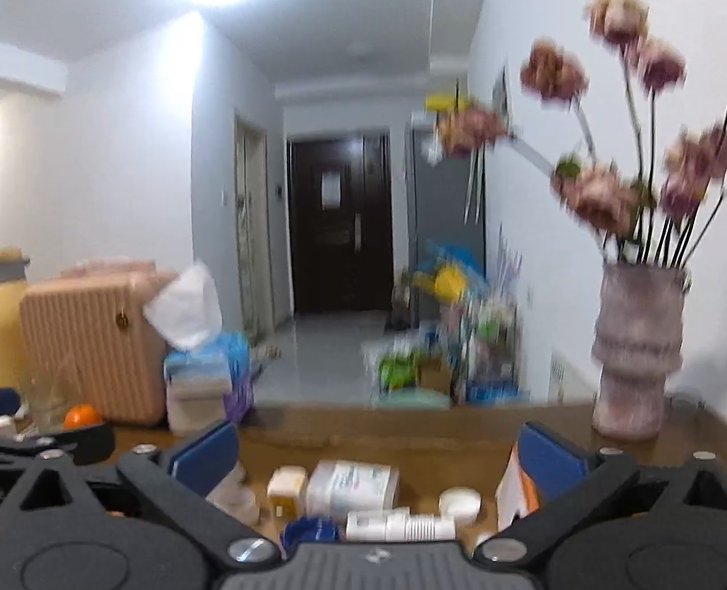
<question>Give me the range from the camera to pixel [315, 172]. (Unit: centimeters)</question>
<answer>474.3 centimeters</answer>
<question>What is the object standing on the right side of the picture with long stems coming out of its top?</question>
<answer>It is a pinkish vase holding flowers.</answer>
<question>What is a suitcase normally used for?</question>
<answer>A suitcase is normally used for carrying clothes and personal belongings while travelling.</answer>
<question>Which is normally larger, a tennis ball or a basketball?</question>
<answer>A basketball is normally larger than a tennis ball.</answer>
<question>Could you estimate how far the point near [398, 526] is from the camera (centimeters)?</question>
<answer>33.2 centimeters</answer>
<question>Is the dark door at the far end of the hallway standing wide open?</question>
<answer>No, the dark door at the far end of the hallway is closed.</answer>
